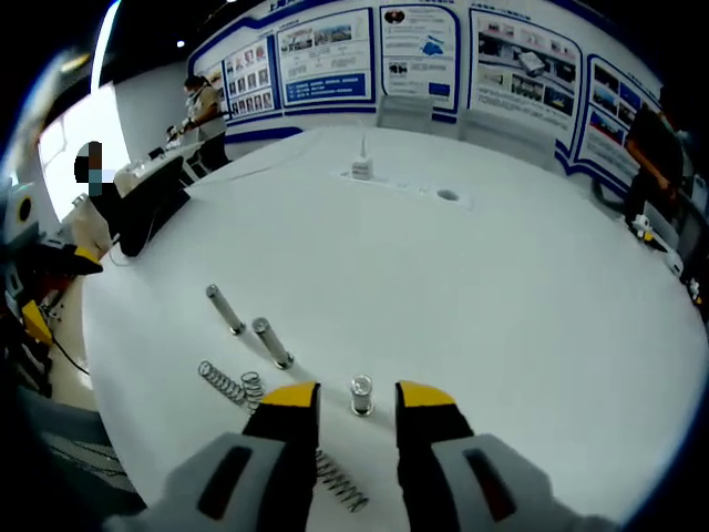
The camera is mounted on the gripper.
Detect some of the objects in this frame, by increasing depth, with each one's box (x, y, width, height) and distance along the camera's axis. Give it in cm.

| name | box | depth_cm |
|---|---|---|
| silver metal pin | [350, 375, 24, 42] | 13.3 |
| silver metal pin | [253, 317, 42, 52] | 13.8 |
| metal spring | [198, 360, 48, 46] | 15.5 |
| metal spring | [240, 371, 24, 44] | 16.3 |
| silver metal pin | [206, 284, 40, 52] | 19.1 |
| white chair | [459, 110, 96, 62] | 63.8 |
| white chair | [377, 95, 56, 39] | 149.0 |

